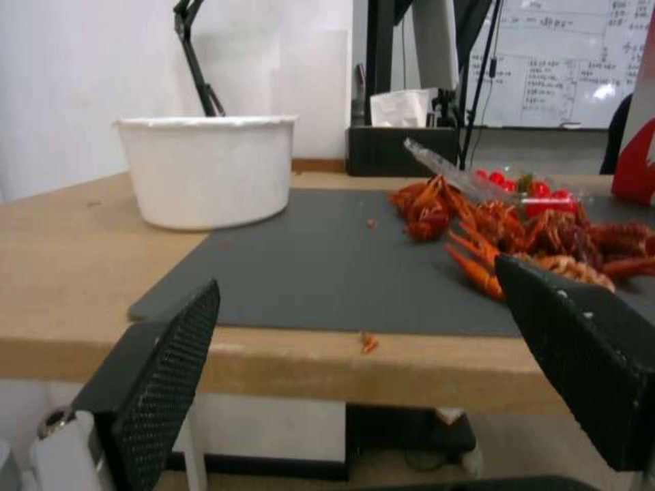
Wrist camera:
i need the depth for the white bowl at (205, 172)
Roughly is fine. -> 34 cm
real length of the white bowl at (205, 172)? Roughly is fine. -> 18 cm
